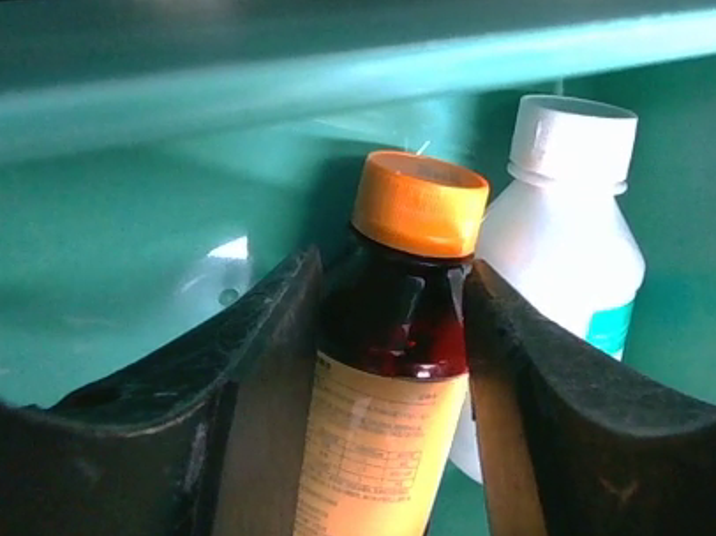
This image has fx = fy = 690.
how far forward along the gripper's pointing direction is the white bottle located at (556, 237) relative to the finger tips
1.1 cm.
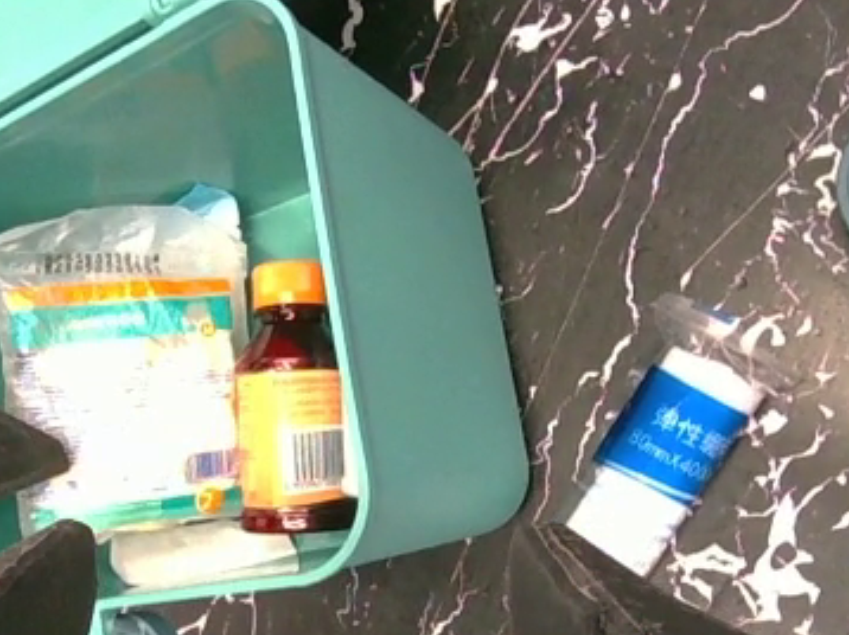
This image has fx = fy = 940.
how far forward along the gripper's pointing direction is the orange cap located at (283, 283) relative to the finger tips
17.6 cm.
